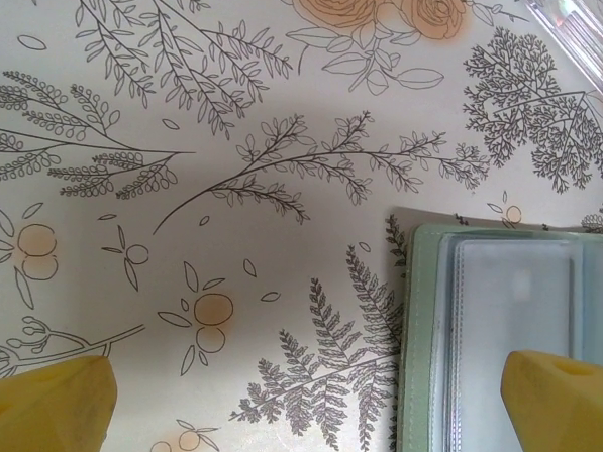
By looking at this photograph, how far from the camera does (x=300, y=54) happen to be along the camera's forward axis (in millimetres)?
143

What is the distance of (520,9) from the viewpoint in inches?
6.59

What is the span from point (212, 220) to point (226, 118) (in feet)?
0.116

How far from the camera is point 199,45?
134 millimetres

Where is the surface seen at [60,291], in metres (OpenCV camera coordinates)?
(-0.075, 0.020, 0.121)

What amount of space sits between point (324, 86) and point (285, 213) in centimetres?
4.9

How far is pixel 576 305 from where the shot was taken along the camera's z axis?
0.157m

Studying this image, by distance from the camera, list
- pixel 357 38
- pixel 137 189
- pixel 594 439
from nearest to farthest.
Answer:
1. pixel 594 439
2. pixel 137 189
3. pixel 357 38

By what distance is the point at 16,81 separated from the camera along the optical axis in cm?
12.0

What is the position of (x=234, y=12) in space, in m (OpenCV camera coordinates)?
(-0.023, -0.075, 0.137)

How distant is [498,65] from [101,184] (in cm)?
16.1

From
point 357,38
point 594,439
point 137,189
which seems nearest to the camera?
point 594,439

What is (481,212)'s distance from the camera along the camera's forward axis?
159 mm

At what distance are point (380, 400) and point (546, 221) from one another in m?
0.103

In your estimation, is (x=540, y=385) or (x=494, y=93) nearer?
(x=540, y=385)

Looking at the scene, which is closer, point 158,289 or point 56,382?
point 56,382

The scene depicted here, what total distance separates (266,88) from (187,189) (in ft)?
0.148

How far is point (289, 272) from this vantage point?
138 mm

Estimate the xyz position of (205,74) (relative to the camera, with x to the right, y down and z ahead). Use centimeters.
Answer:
(-3.3, -5.2, 13.4)

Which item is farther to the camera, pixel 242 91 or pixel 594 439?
pixel 242 91

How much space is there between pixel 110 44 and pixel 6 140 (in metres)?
0.044

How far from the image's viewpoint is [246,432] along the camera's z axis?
0.133 meters

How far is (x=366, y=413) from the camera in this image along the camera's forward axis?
14.3 centimetres
